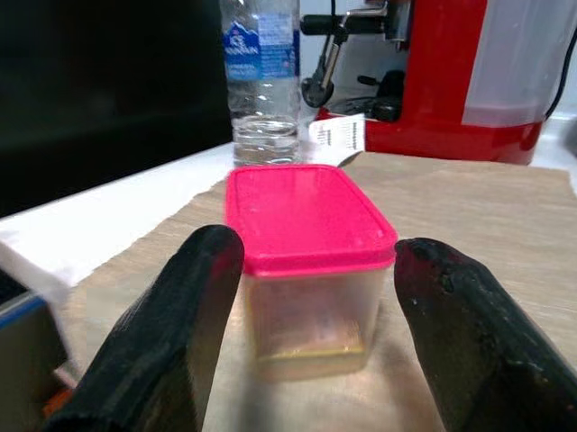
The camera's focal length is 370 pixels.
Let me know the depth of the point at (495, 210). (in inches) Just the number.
11.1
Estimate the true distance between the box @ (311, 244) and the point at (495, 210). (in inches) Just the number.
8.9
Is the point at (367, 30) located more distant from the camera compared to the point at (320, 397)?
yes
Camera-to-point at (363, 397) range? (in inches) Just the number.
5.2
